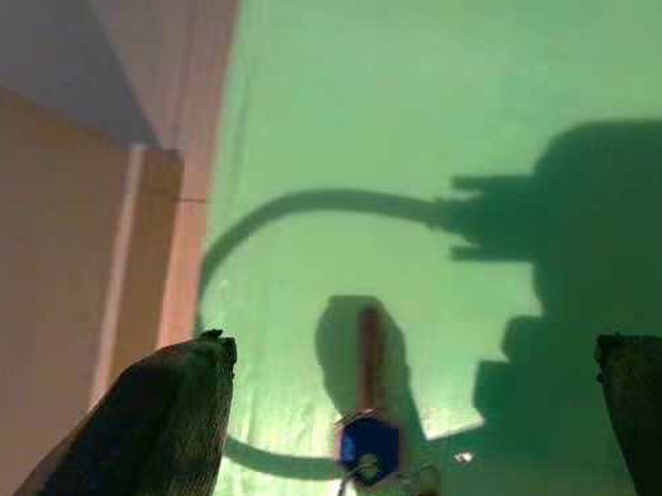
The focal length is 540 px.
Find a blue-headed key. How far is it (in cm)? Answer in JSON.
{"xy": [369, 437], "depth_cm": 13.4}
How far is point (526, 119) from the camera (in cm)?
13.6
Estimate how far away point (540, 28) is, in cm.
13.6
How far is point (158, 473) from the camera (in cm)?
6.7
